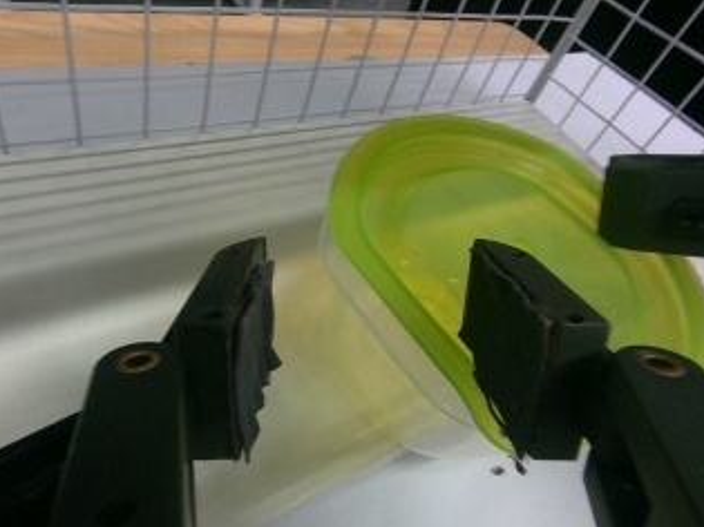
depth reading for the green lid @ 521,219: 146 millimetres.
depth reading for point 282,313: 163 millimetres.
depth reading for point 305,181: 209 millimetres.
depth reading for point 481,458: 170 millimetres.
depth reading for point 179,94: 224 millimetres.
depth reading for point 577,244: 146 millimetres.
